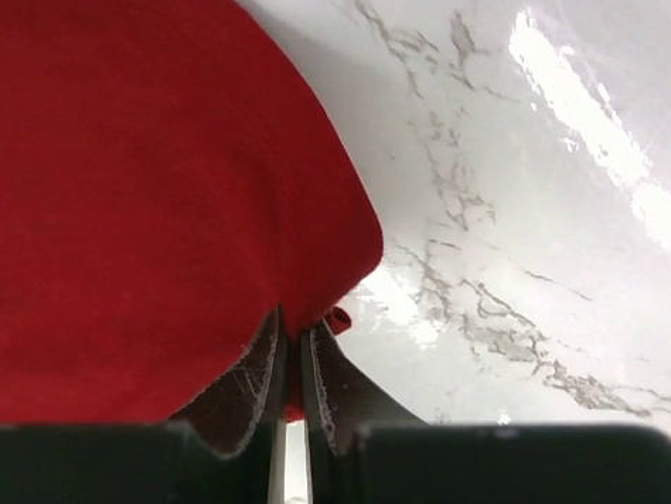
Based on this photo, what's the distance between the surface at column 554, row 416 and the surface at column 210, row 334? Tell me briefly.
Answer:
About 12.3 centimeters apart.
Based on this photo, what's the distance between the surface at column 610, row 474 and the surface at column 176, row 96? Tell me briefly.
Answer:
About 15.7 centimeters apart.
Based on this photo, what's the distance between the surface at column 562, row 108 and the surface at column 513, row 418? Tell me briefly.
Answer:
About 10.6 centimeters apart.
